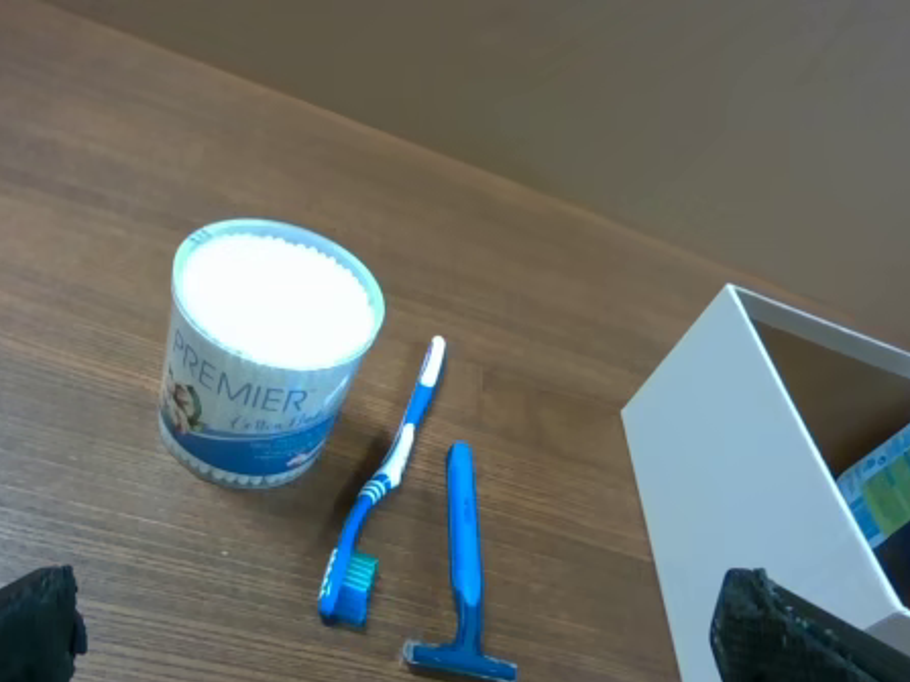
Along the approach direction, how far is the container at (247,406) past the fingertips? Measure in mm.
about 137 mm

How much more must the gripper move forward for its fingers to be level with the toothbrush at (351,569)? Measure in mm.
about 123 mm

How much lateral travel brings the tool tip in line with the toothbrush at (351,569)? Measure in mm.
left 19 mm

Where's the container at (247,406) relative to the claw, left or right?
left

